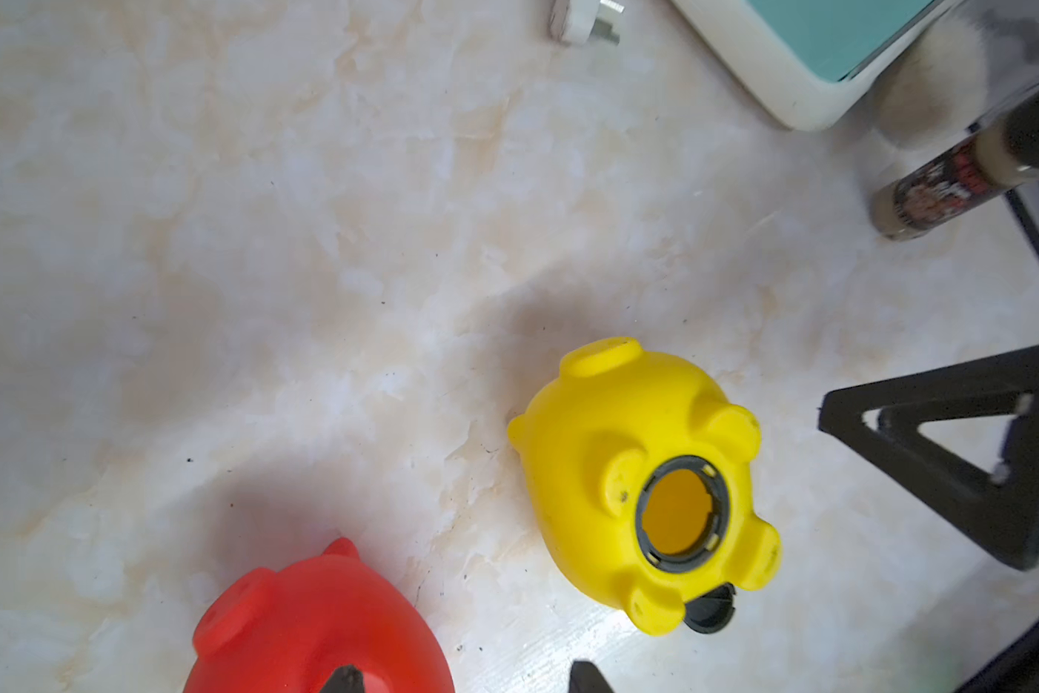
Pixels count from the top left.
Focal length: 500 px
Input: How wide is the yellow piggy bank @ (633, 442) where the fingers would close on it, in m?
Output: About 0.096 metres, judging by the image.
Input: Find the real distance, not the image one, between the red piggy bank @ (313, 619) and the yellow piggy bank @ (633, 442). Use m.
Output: Estimated: 0.140 metres.
